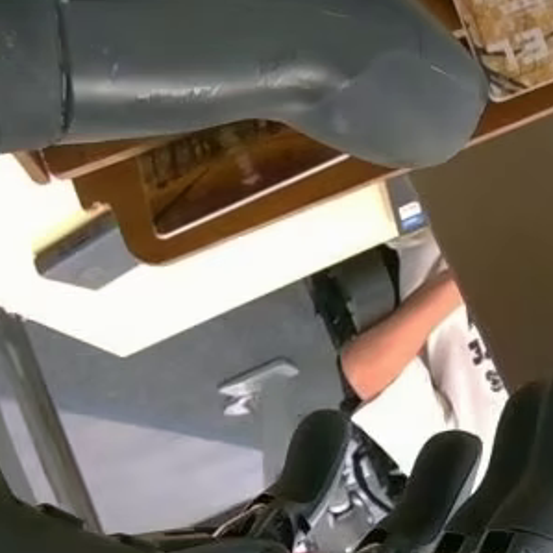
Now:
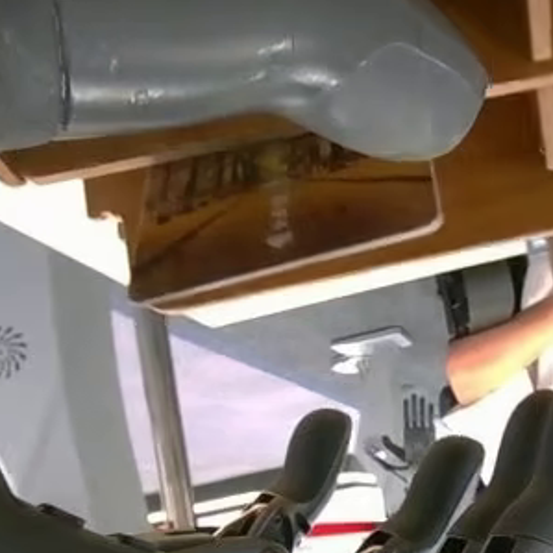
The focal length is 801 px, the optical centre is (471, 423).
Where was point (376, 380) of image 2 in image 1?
[270, 414]
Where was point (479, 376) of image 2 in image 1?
[377, 368]
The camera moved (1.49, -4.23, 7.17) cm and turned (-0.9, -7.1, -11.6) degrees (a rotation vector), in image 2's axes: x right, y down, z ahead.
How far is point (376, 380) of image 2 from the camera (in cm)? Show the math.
Same point in image 1: (270, 414)
Lens distortion: small
Without the rotation = (270, 414) rotated by (0.9, 7.1, 11.6) degrees = (379, 372)
Parallax in y = 372 - 380 = -8 px, too small to triangulate
Depth by eye ≈ 389.5 cm
